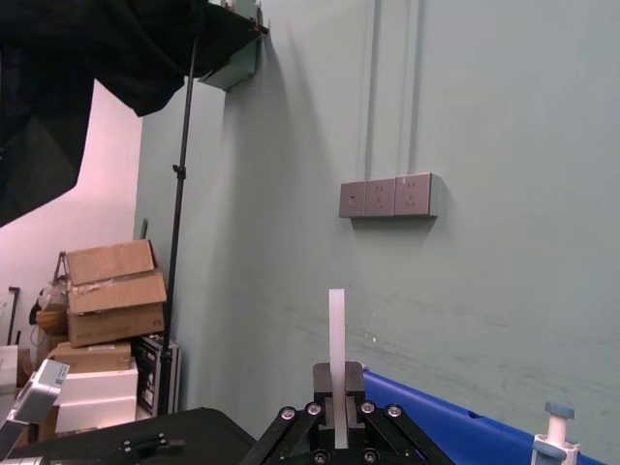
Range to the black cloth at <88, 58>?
110.8 cm
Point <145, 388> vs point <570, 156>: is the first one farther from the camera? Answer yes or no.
yes
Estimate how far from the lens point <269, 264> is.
124.4 cm
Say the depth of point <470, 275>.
72.7 cm
